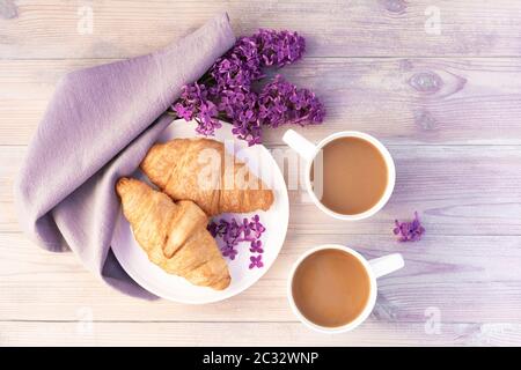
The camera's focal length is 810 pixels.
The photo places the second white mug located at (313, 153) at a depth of 790mm.
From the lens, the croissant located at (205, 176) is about 804mm away.
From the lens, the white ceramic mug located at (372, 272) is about 789mm away.
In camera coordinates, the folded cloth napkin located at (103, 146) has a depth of 817mm.
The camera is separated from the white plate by 827mm.
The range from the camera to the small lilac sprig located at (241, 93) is 821mm.
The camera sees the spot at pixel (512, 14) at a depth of 882mm.
